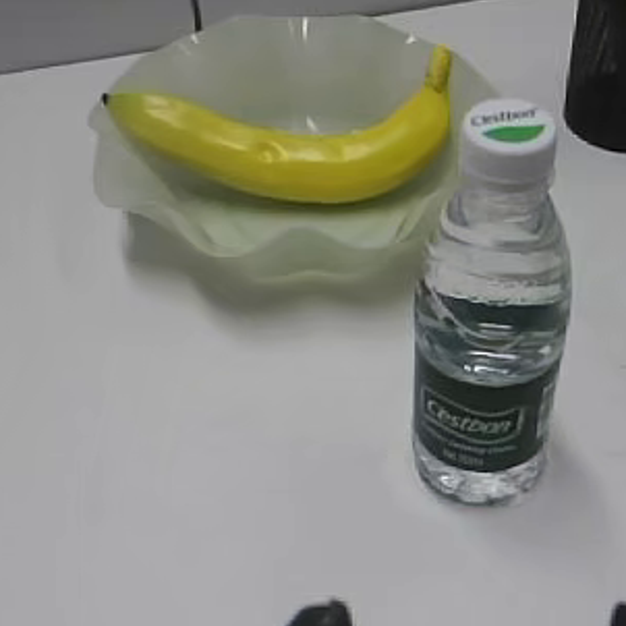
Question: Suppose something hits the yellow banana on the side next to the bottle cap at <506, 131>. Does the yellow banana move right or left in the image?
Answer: Left

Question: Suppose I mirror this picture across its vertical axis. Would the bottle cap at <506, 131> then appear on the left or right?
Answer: Left

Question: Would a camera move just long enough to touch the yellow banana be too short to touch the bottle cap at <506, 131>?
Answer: No

